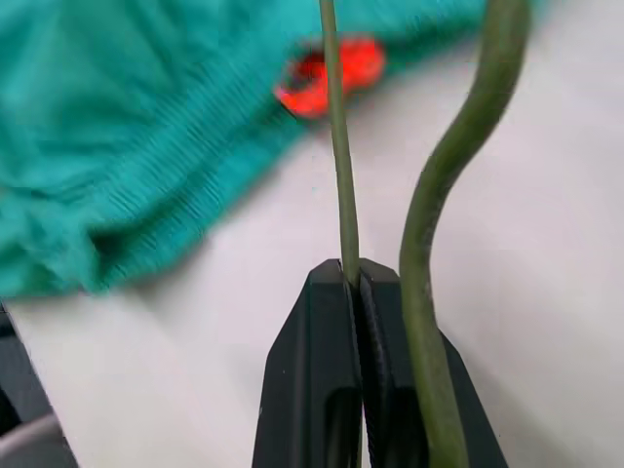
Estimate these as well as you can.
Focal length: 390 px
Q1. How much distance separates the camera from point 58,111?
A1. 0.136 m

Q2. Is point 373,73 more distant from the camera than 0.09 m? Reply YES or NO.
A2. YES

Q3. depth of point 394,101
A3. 0.150 m

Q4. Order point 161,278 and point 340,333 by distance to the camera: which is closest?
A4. point 340,333

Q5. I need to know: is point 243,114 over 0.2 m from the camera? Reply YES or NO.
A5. NO

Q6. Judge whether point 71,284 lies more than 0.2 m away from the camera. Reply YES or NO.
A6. NO

